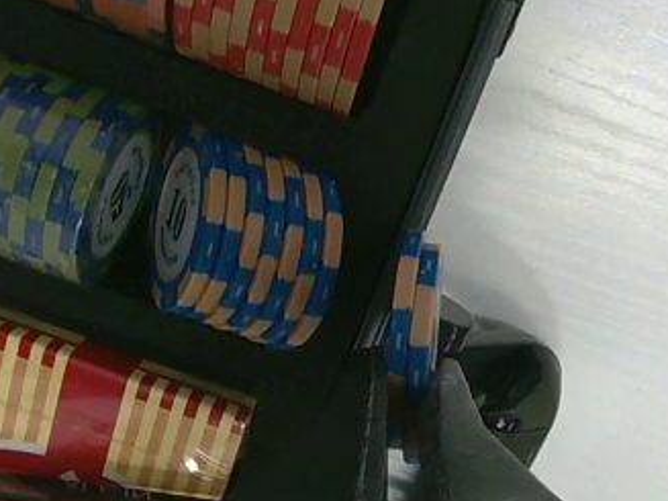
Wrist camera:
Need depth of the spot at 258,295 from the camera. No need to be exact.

About 15 cm

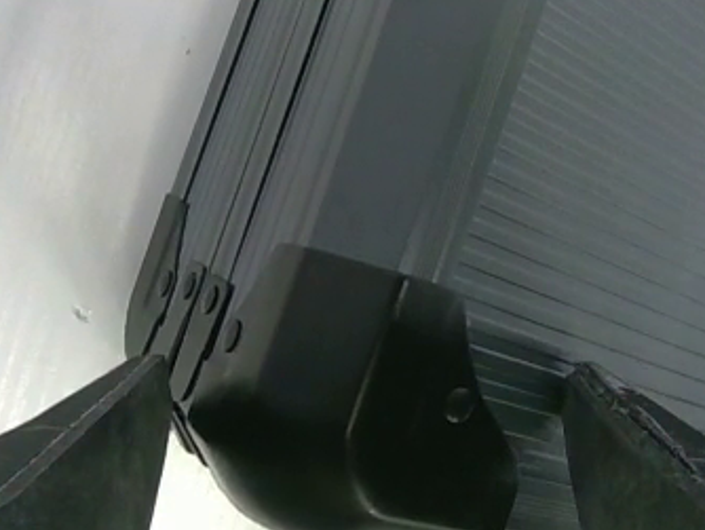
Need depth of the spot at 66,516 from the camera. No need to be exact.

About 10 cm

